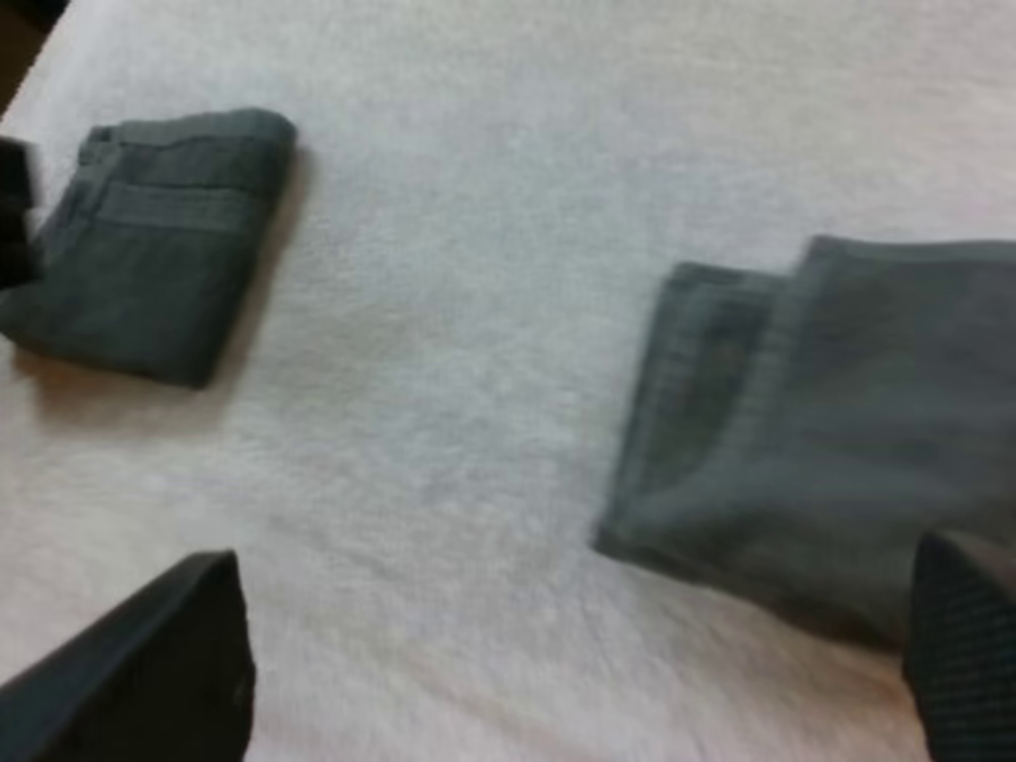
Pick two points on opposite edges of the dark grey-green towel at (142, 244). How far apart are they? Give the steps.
Actual size ≈ 15.3 cm
Edge pixels: (95, 366), (192, 116)
Size in pixels = √((192 - 95)² + (366 - 116)²) = 268 px
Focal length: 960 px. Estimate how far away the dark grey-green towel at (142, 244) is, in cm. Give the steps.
Distance from the camera = focal length · actual size / size in pixels = 960 · 15.3 / 268 = 54.8 cm
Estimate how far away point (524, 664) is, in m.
0.42
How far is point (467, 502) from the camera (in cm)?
45.4
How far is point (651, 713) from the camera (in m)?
0.40
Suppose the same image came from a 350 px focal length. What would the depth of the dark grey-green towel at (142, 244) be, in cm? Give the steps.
Distance from the camera = focal length · actual size / size in pixels = 350 · 15.3 / 268 = 20.0 cm
